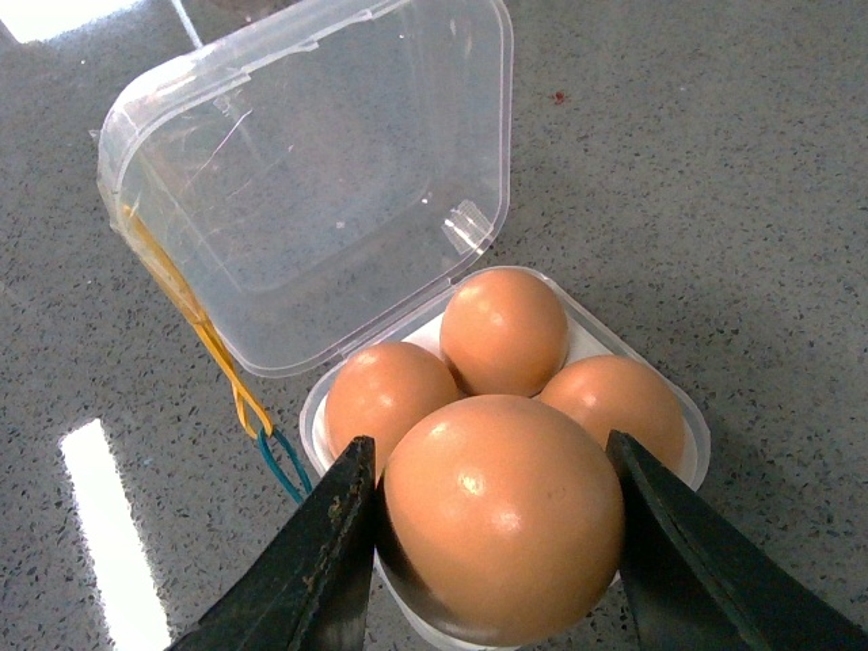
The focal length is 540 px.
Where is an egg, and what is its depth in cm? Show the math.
Location: (502, 535)
Edges: (385, 512), (623, 528)
Size in pixels = √((623 - 385)² + (528 - 512)²) = 239 px
Actual size ≈ 3.7 cm
Depth = focal length · actual size / size in pixels = 540 · 3.7 / 239 = 8.4 cm
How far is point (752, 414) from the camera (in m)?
0.190
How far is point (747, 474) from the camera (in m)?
0.179
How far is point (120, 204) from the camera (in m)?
0.106
